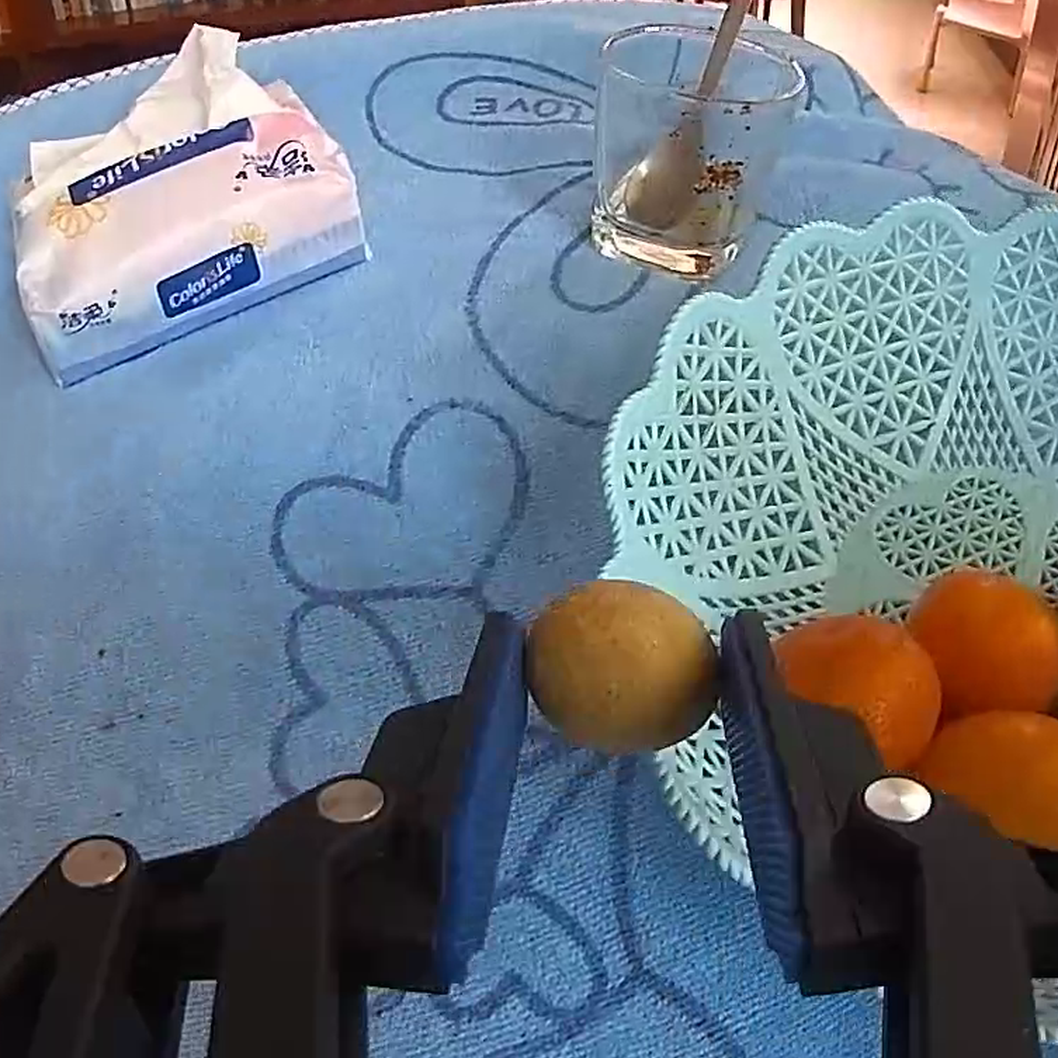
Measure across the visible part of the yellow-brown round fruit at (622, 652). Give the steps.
Physical size: about 2.4 cm
Edges: (622, 580), (622, 755)
Apparent size = 755 - 580 = 175 px
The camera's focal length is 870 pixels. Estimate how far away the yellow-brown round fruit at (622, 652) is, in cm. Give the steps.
Depth = focal length * physical size / apparent size = 870 * 2.4 / 175 = 11.9 cm
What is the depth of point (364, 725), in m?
0.186
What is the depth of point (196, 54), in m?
0.297
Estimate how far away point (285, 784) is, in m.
0.175
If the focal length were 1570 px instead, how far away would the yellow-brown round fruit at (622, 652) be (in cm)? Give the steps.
Depth = focal length * physical size / apparent size = 1570 * 2.4 / 175 = 21.5 cm
